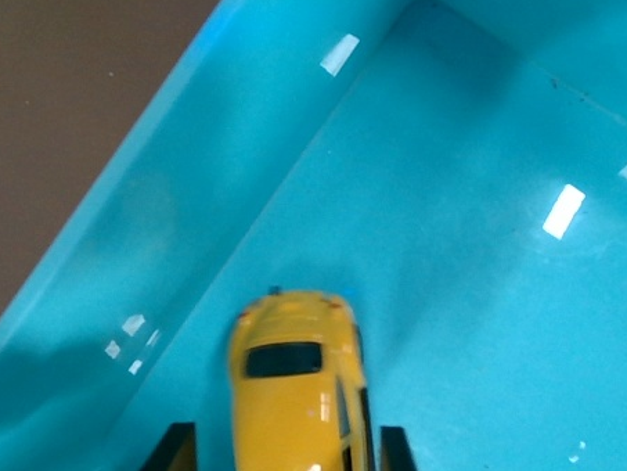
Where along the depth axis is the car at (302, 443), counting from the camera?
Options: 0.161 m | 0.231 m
0.161 m
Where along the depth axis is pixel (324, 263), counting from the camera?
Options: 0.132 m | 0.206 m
0.206 m
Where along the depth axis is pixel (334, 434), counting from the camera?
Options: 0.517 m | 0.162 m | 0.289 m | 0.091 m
0.162 m
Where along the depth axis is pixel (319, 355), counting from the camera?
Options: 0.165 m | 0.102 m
0.165 m
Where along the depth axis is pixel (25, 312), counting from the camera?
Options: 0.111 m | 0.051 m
0.111 m
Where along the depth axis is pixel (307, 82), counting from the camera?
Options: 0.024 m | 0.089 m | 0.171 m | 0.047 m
0.171 m
